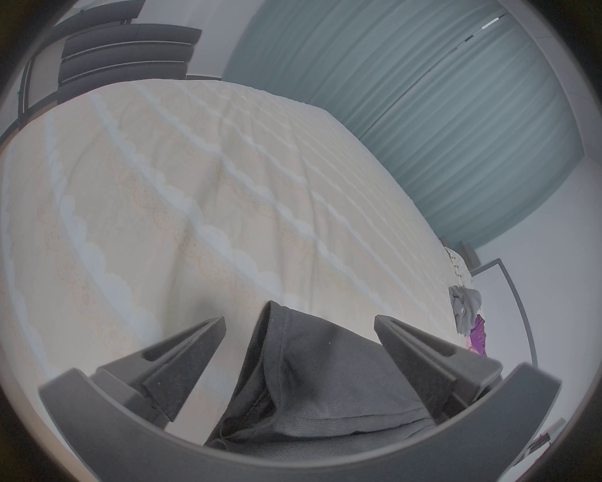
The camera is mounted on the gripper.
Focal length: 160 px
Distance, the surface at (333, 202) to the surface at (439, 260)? about 785mm
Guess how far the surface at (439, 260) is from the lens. about 664mm
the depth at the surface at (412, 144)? about 1049mm
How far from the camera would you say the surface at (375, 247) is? about 268mm
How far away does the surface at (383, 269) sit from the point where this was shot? about 250mm
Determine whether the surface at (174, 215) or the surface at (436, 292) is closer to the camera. the surface at (174, 215)
